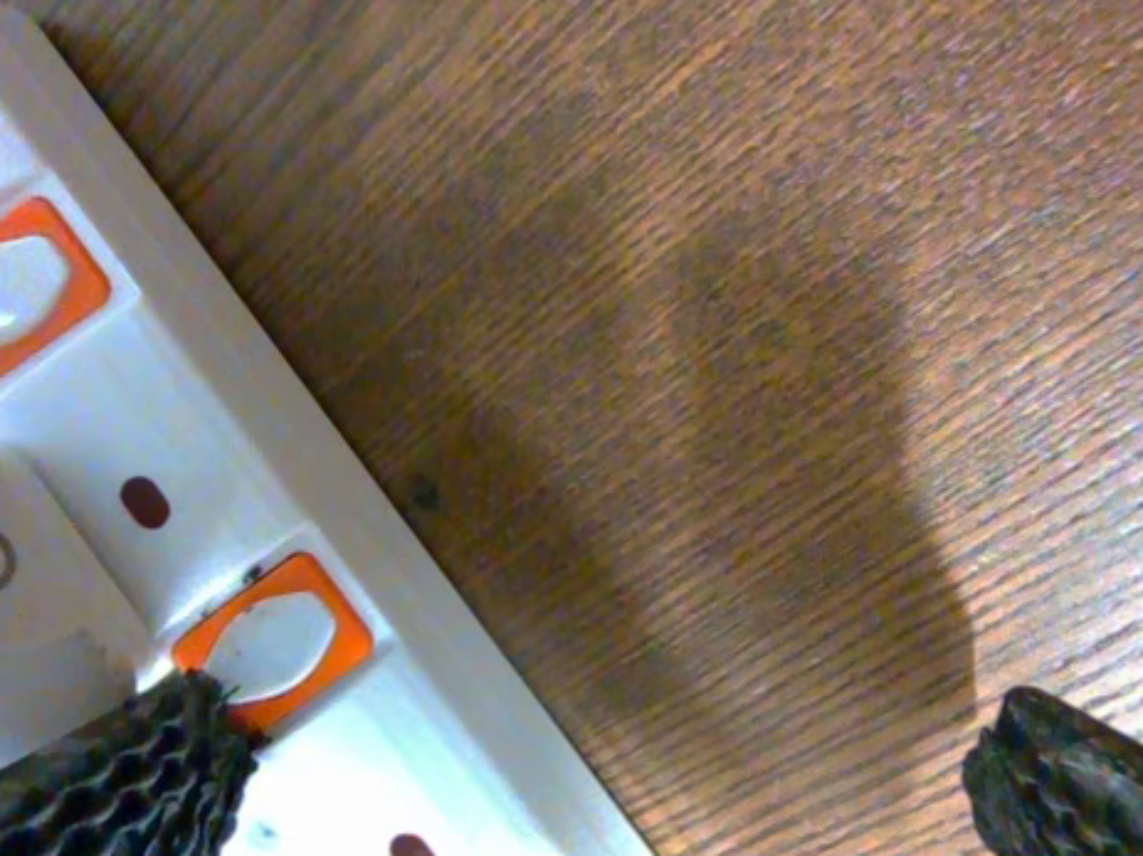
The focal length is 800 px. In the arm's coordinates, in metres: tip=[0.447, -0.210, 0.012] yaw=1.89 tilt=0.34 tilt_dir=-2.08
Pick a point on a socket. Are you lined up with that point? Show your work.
Socket: pixel (55, 430)
Going straight down, the gripper lands at: (648, 643)
Gap right in the picture ~ -0.068 m
Gap up in the picture ~ 0.033 m
Picture right, in the arm's axes = (cos(yaw), sin(yaw)) = (cos(1.89), sin(1.89)) = (-0.314, 0.949)
Picture up, in the arm's axes = (-sin(yaw), cos(yaw)) = (-0.949, -0.314)
Move = gap right * picture right + gap up * picture up = -0.068 * (-0.314, 0.949) + 0.033 * (-0.949, -0.314) = (-0.010, -0.075) m
Goal = tip + move = (0.447, -0.210) + (-0.010, -0.075) = (0.437, -0.285) m
Distance to move = sqrt((-0.010)**2 + (-0.075)**2) = 0.076 m
Lined up (within 0.02 m)? 0.076 >= 0.02, so no
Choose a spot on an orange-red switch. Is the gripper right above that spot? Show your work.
Orange-red switch: pixel (272, 640)
Going straight down, the gripper lands at: (648, 643)
Gap right in the picture ~ -0.042 m
Gap up in the picture ~ 0.007 m
Picture right, in the arm's axes = (cos(yaw), sin(yaw)) = (cos(1.89), sin(1.89)) = (-0.314, 0.949)
Picture up, in the arm's axes = (-sin(yaw), cos(yaw)) = (-0.949, -0.314)
Move = gap right * picture right + gap up * picture up = -0.042 * (-0.314, 0.949) + 0.007 * (-0.949, -0.314) = (0.007, -0.042) m
Goal = tip + move = (0.447, -0.210) + (0.007, -0.042) = (0.454, -0.252) m
Distance to move = sqrt(0.007**2 + (-0.042)**2) = 0.043 m
Lined up (within 0.02 m)? 0.043 >= 0.02, so no
